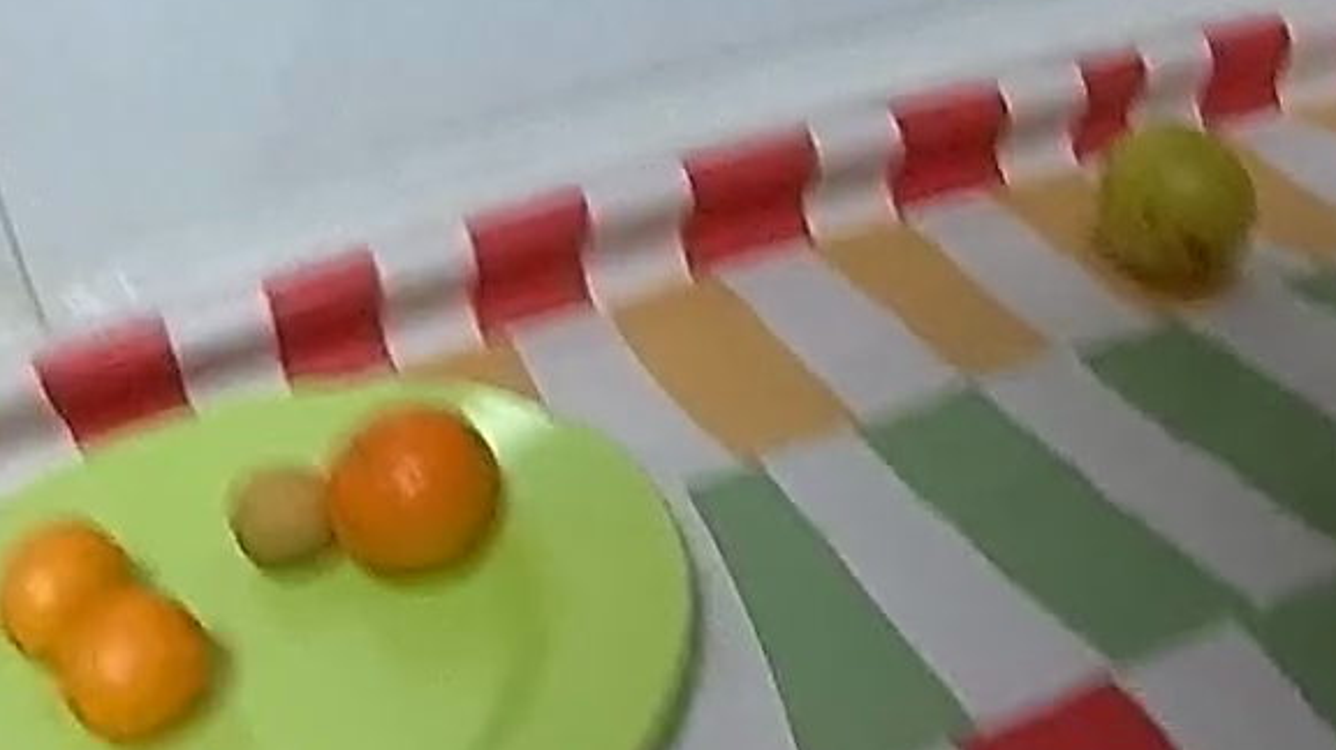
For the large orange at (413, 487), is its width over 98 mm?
nope
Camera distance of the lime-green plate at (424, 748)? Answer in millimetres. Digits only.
289
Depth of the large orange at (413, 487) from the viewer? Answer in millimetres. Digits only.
324
